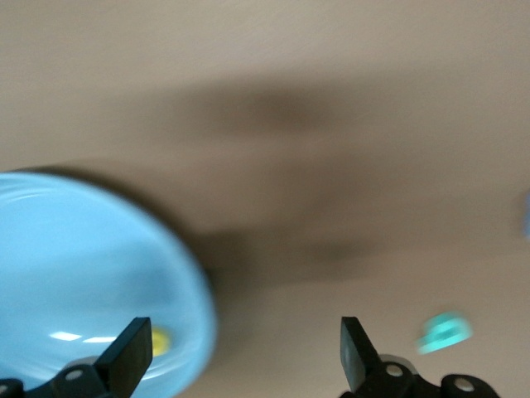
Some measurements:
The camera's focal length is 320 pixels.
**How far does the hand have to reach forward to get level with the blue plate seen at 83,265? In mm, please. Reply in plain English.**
Ignoring sideways offset, the blue plate seen at 83,265 is ahead of the fingertips along the tool axis by 51 millimetres.

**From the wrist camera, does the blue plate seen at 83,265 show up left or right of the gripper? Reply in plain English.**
The lateral correction needed for the blue plate seen at 83,265 is to the left.

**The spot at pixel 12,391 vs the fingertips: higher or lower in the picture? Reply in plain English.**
In the picture, the spot at pixel 12,391 appears lower than the fingertips.

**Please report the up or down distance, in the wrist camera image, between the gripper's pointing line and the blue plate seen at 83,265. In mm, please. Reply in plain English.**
Relative to where the jaws point in the wrist view, the blue plate seen at 83,265 is 15 millimetres up.

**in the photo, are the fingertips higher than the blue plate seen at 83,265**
No.

